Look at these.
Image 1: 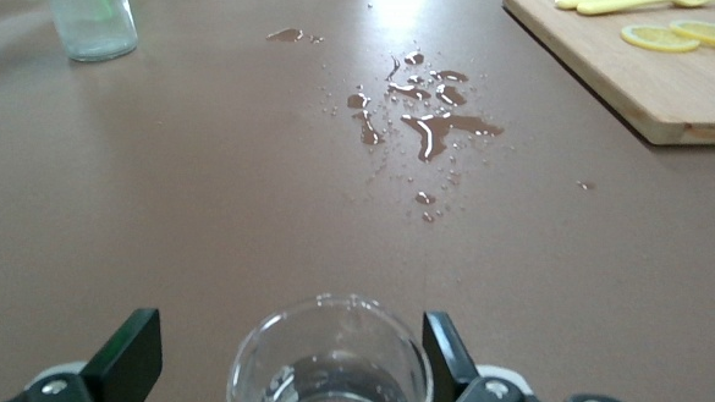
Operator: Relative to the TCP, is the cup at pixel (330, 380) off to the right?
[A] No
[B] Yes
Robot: [B] Yes
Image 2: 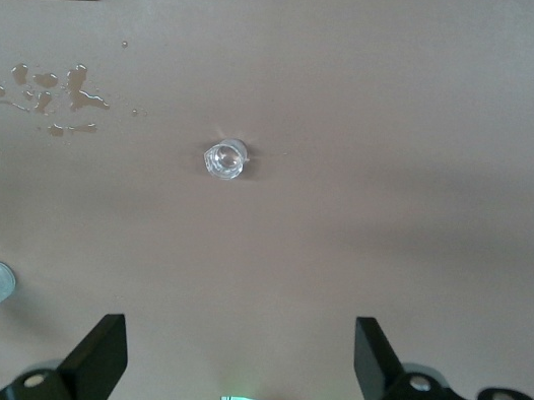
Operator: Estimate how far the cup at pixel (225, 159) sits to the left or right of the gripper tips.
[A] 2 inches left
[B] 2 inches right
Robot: [A] 2 inches left
